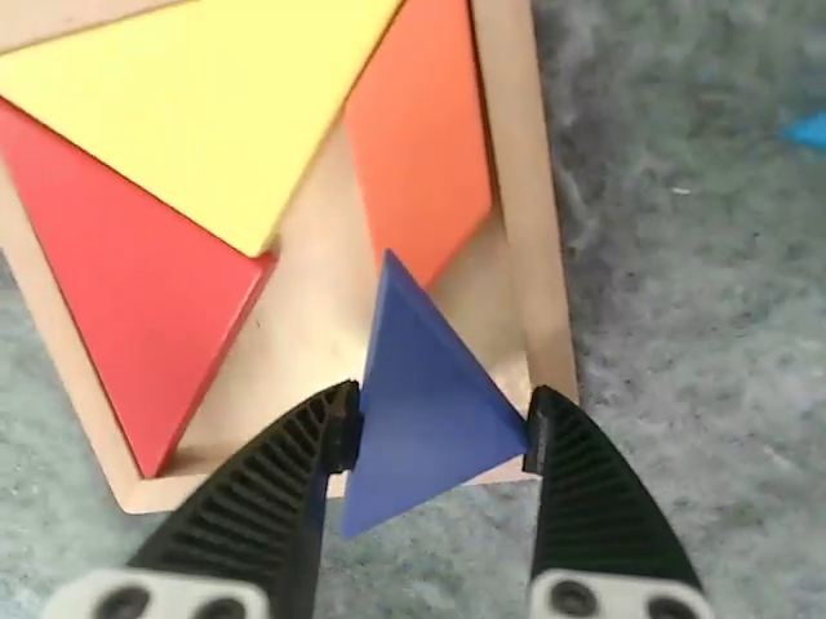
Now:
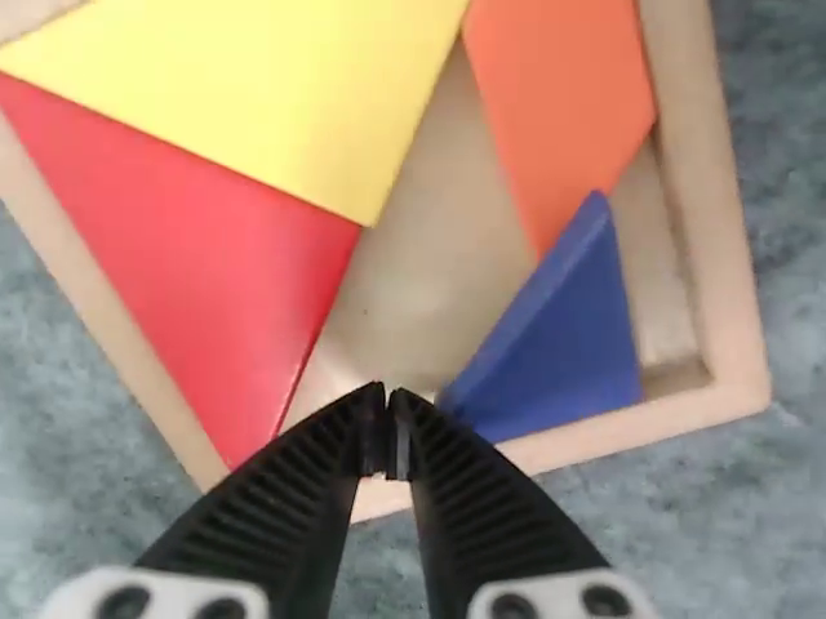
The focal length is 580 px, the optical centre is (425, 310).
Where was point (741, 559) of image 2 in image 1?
[751, 597]
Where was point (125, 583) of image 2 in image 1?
on the gripper
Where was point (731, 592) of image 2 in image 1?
out of view
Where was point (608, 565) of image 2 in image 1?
on the gripper
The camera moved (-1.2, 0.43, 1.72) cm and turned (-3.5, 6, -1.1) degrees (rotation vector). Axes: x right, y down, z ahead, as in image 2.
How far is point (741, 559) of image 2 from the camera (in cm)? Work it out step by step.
Same point in image 1: (751, 597)
Lens distortion: small
Corrected for the turn = (751, 597) rotated by (3.5, -6, 1.1) degrees = (663, 546)
Shift in x = 663 − 741 = -78 px
Pixels from centre = 663 − 425 = 238 px
Depth = (focal length × move right − pixels from centre × move ahead) ÷ shift = (580 × (-1.2) − 238 × 1.72) ÷ (-78) = (-696 − 409.36) ÷ (-78) = -1105.36 ÷ (-78) = 14.2 cm
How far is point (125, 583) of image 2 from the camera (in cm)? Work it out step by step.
Same point in image 1: it moves with the camera, so can't triangulate
Depth by eye ≈ 7.1 cm
